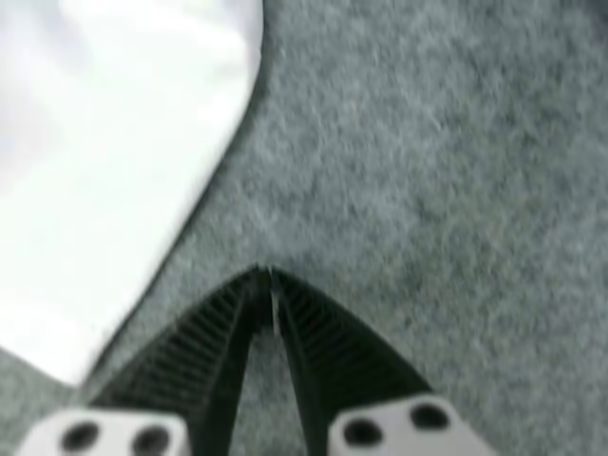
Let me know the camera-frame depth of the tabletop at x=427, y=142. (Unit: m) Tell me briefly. I'd estimate 0.129 metres.
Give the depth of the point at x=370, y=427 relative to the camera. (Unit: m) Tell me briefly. Approximately 0.075 metres.
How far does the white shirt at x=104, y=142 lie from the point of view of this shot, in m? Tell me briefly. Roughly 0.117 metres from the viewpoint.
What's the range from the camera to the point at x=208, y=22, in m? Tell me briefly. Looks like 0.116 metres.
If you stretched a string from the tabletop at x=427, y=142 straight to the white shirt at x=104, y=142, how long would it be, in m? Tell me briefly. Approximately 0.092 metres.
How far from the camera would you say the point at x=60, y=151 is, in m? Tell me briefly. 0.116 metres, roughly.
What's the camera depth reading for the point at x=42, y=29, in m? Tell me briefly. 0.112 metres from the camera.
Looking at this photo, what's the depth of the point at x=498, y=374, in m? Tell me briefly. Maybe 0.140 metres.
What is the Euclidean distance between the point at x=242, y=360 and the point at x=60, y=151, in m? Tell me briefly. About 0.073 metres, straight-line.
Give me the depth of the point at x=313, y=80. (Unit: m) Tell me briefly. Roughly 0.122 metres.
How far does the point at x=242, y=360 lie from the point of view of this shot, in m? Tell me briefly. I'd say 0.104 metres.
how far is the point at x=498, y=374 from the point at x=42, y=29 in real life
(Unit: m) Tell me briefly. Around 0.166 metres, point to point.
